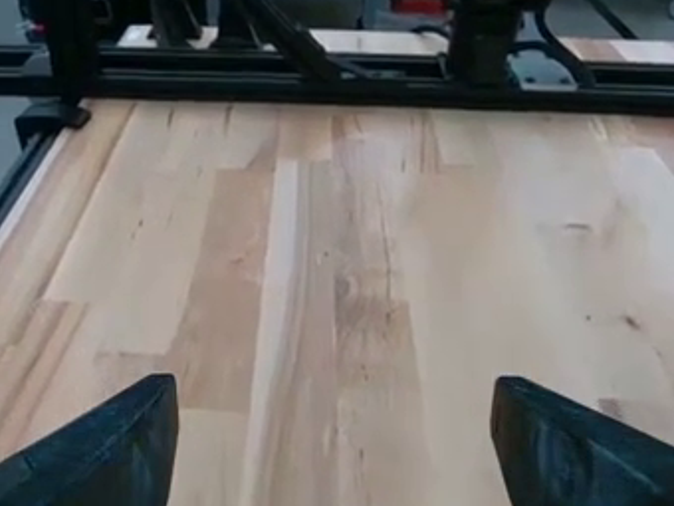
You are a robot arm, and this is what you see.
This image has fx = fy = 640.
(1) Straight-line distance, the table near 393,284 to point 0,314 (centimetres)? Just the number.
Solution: 23.5
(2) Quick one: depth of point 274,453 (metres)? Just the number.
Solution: 0.299
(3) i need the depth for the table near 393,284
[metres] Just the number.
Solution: 0.402
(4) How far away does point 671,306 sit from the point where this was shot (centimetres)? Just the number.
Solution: 40.3
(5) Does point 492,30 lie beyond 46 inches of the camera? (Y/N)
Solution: N.
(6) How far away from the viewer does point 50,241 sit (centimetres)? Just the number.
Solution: 41.2
